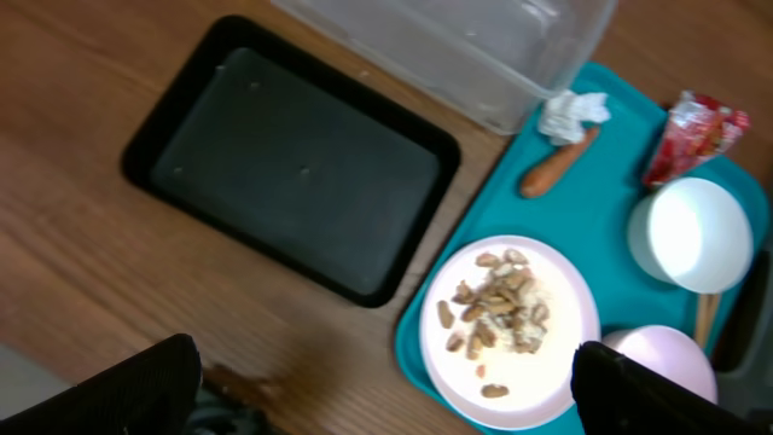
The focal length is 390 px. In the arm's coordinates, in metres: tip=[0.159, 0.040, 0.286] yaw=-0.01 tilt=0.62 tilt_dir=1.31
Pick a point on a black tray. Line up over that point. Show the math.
Black tray: at (274, 149)
Where the gripper would land: (332, 295)
Gap right in the image ≈ -0.061 m
Gap up in the image ≈ 0.142 m
Image right, in the arm's axes = (cos(yaw), sin(yaw)) = (cos(-0.01), sin(-0.01)) = (1.000, -0.010)
Image up, in the arm's axes = (-sin(yaw), cos(yaw)) = (0.010, 1.000)
Move = gap right * image right + gap up * image up = -0.061 * (1.000, -0.010) + 0.142 * (0.010, 1.000) = (-0.060, 0.143) m
New position = tip + move = (0.159, 0.040) + (-0.060, 0.143) = (0.099, 0.183) m
Distance to move = sqrt((-0.060)^2 + 0.143^2) = 0.155 m
Lined up to begin with (within 0.02 m)? 0.155 >= 0.02, so no
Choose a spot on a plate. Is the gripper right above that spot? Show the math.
Plate: at (538, 400)
Where the gripper would land: (332, 295)
Gap right in the image ≈ 0.208 m
Gap up in the image ≈ -0.104 m
Image right, in the arm's axes = (cos(yaw), sin(yaw)) = (cos(-0.01), sin(-0.01)) = (1.000, -0.010)
Image up, in the arm's axes = (-sin(yaw), cos(yaw)) = (0.010, 1.000)
Move = gap right * image right + gap up * image up = 0.208 * (1.000, -0.010) + (-0.104) * (0.010, 1.000) = (0.207, -0.106) m
New position = tip + move = (0.159, 0.040) + (0.207, -0.106) = (0.366, -0.066) m
Distance to move = sqrt(0.207^2 + (-0.106)^2) = 0.233 m
Lined up (within 0.02 m)? 0.233 >= 0.02, so no
